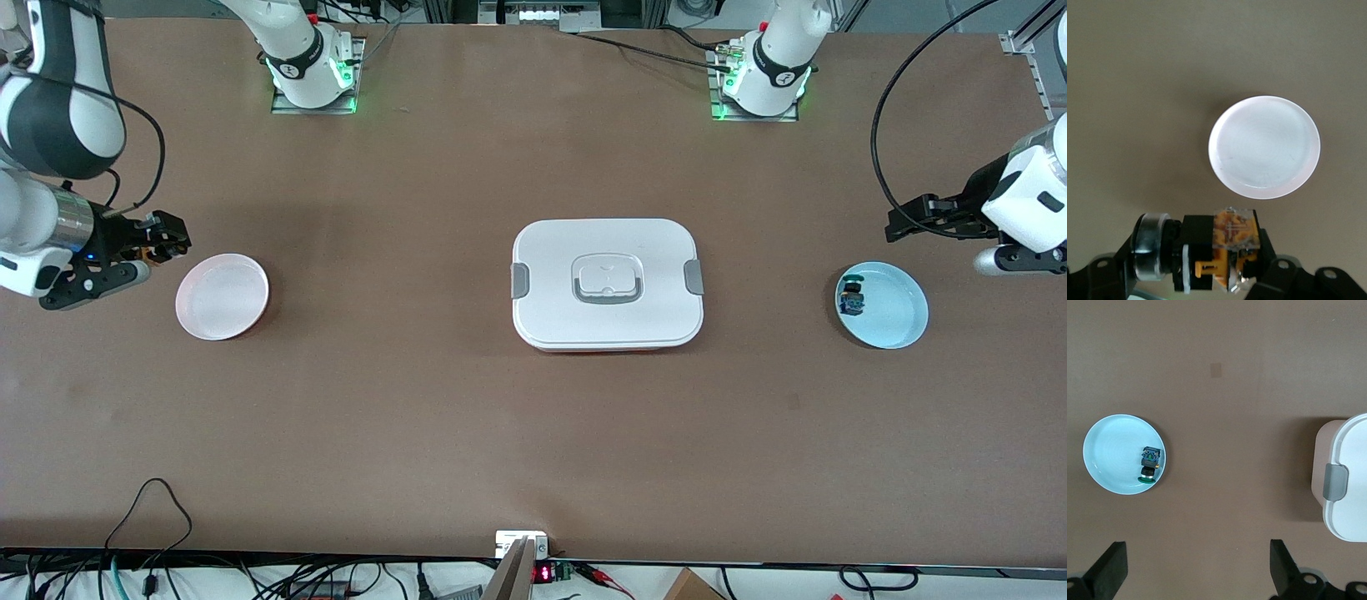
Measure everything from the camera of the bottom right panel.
I'm curious how long the grey clip at (1335, 481) is. Measure in cm. Format: JSON
Answer:
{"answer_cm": 6.7}
At what distance from the camera does the grey clip at (1335, 481) appear (cm)? Format: JSON
Answer:
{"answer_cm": 41.3}
